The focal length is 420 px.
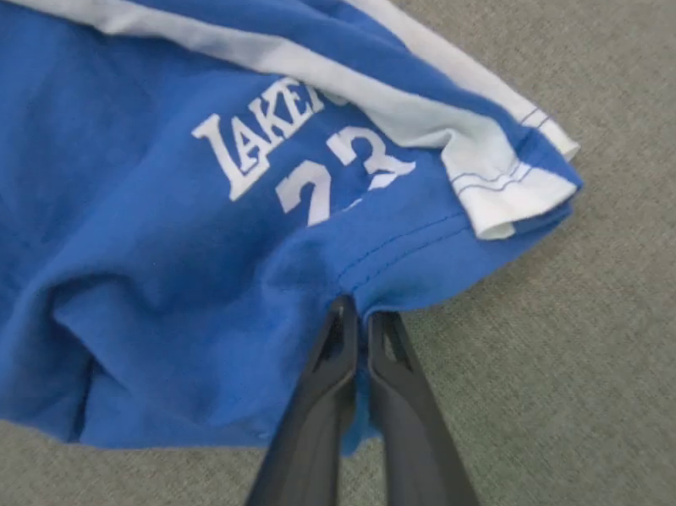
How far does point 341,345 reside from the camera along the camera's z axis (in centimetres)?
8.6

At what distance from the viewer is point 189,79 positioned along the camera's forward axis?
13.3 cm

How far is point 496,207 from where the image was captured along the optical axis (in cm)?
11.4

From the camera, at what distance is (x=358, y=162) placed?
12.7 centimetres

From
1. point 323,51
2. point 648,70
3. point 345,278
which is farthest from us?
point 648,70

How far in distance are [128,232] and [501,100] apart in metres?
0.12

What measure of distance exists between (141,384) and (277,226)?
5.4cm

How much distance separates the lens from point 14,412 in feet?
0.37

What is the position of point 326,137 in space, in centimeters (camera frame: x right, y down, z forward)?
(-0.4, -3.5, 12.7)

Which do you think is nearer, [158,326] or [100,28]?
[158,326]

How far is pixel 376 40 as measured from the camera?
12.3cm

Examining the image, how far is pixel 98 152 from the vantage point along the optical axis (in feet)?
0.42

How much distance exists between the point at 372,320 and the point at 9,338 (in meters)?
0.09

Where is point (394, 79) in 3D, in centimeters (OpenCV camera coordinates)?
(1.7, -5.2, 12.3)

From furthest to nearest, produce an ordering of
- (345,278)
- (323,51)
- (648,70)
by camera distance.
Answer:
(648,70) > (323,51) > (345,278)

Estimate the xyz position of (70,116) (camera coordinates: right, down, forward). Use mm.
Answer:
(-81, -41, 129)

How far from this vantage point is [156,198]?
4.35 inches

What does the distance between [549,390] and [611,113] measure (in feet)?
0.35

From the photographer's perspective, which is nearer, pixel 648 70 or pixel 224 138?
pixel 224 138

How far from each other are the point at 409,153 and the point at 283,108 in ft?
0.13

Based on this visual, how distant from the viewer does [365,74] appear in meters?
0.12

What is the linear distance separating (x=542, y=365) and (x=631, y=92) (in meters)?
0.11
